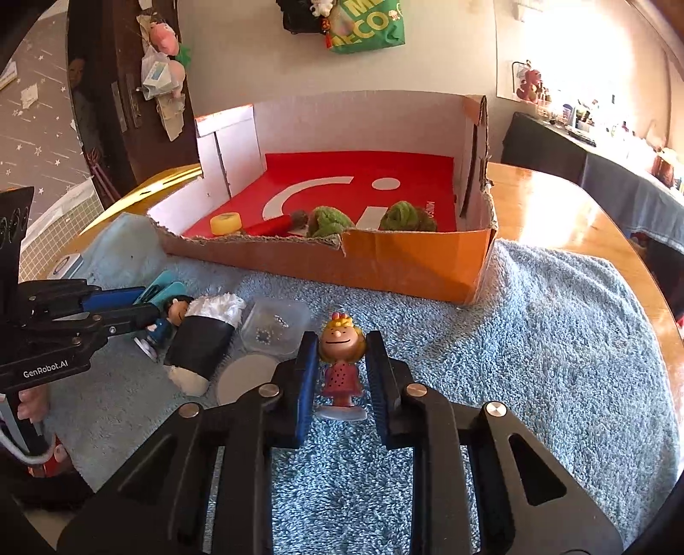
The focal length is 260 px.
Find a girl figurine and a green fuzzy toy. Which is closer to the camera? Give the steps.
Girl figurine: at (343, 342), depth ~ 11.1 cm
Green fuzzy toy: at (402, 216), depth ~ 16.5 cm
Comparison: 11.1 < 16.5
Answer: girl figurine
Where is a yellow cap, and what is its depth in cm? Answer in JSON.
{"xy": [224, 224], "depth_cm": 21.6}
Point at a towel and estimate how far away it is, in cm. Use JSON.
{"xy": [556, 340], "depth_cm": 11.6}
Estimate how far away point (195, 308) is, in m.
0.137
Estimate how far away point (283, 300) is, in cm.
15.5
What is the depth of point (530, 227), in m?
0.214
